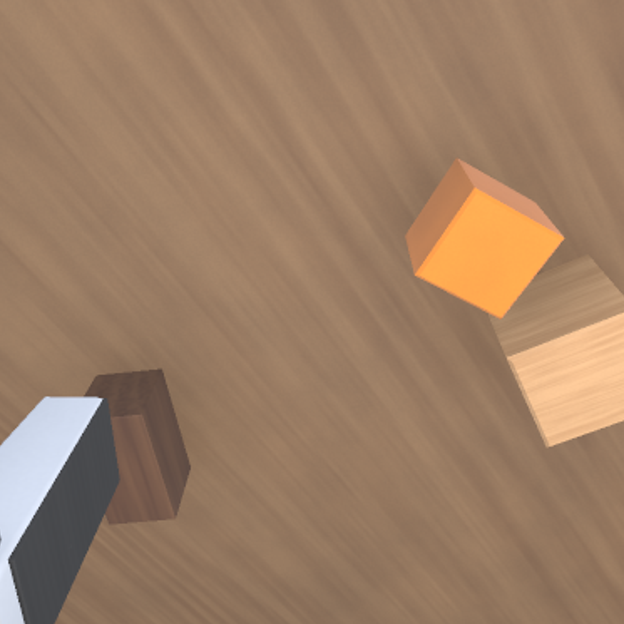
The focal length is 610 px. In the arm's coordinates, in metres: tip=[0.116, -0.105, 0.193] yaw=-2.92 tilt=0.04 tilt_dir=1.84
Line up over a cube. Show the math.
Cube: pixel (480, 240)
Spot straight below the gripper: (365, 194)
Offset right in the image ≈ 0.033 m
Offset up in the image ≈ -0.002 m
Image right, in the arm's axes = (cos(yaw), sin(yaw)) = (cos(-2.92), sin(-2.92)) = (-0.976, -0.220)
Image up, in the arm's axes = (-sin(yaw), cos(yaw)) = (0.220, -0.976)
Move = offset right * image right + offset up * image up = 0.033 * (-0.976, -0.220) + (-0.002) * (0.220, -0.976) = (-0.033, -0.005) m
New position = tip + move = (0.116, -0.105) + (-0.033, -0.005) = (0.083, -0.110) m
Distance to move = sqrt((-0.033)^2 + (-0.005)^2) = 0.033 m
Lined up already (within 0.02 m)? 0.033 >= 0.02, so no
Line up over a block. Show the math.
Block: pixel (577, 352)
Spot straight below the gripper: (365, 194)
Offset right in the image ≈ 0.065 m
Offset up in the image ≈ -0.035 m
Image right, in the arm's axes = (cos(yaw), sin(yaw)) = (cos(-2.92), sin(-2.92)) = (-0.976, -0.220)
Image up, in the arm's axes = (-sin(yaw), cos(yaw)) = (0.220, -0.976)
Move = offset right * image right + offset up * image up = 0.065 * (-0.976, -0.220) + (-0.035) * (0.220, -0.976) = (-0.071, 0.020) m
New position = tip + move = (0.116, -0.105) + (-0.071, 0.020) = (0.045, -0.085) m
Distance to move = sqrt((-0.071)^2 + 0.020^2) = 0.074 m
Lined up already (within 0.02 m)? 0.074 >= 0.02, so no
